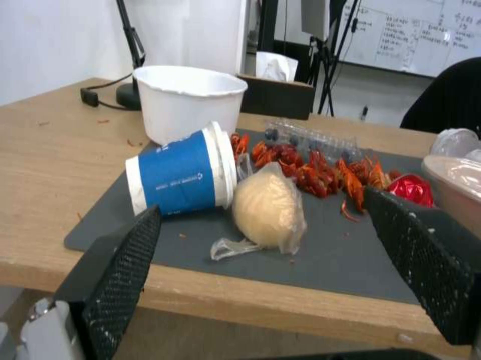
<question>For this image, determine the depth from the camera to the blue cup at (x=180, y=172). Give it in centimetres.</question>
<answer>28.6 centimetres.</answer>
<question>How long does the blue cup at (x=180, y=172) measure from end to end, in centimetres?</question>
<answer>12.6 centimetres.</answer>
